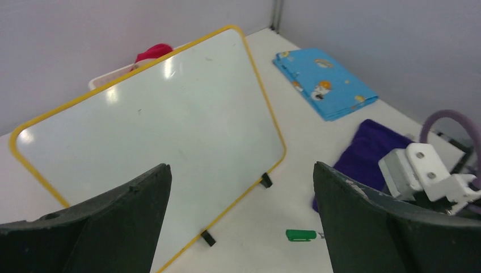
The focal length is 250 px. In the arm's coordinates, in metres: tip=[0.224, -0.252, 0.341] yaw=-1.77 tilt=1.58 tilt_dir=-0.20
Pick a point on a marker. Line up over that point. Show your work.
Marker: pixel (298, 235)
Going straight down, the gripper lands: below the picture
Error right in the picture: about 0.114 m
Error up in the picture: about 0.064 m
Picture right, in the arm's axes = (cos(yaw), sin(yaw)) = (cos(-1.77), sin(-1.77)) = (-0.198, -0.980)
Picture up, in the arm's axes = (-sin(yaw), cos(yaw)) = (0.980, -0.198)
Move = error right * picture right + error up * picture up = 0.114 * (-0.198, -0.980) + 0.064 * (0.980, -0.198) = (0.040, -0.124) m
New position = tip + move = (0.224, -0.252) + (0.040, -0.124) = (0.264, -0.376) m
Distance to move = sqrt(0.040^2 + (-0.124)^2) = 0.130 m
Lined up already (within 0.02 m)? 0.130 >= 0.02, so no
